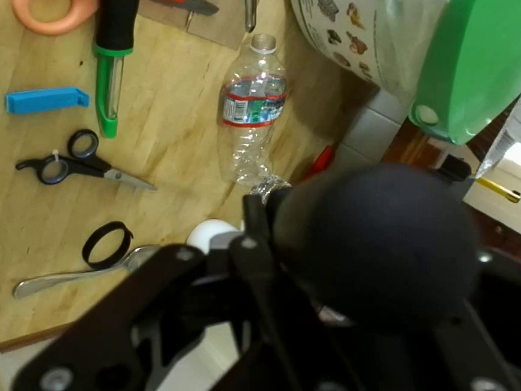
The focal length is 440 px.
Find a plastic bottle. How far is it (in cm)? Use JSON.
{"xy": [252, 95], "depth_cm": 47.2}
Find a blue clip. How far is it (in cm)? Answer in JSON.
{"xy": [34, 101], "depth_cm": 33.3}
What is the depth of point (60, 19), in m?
0.321
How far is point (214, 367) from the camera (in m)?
1.011
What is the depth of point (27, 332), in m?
0.483
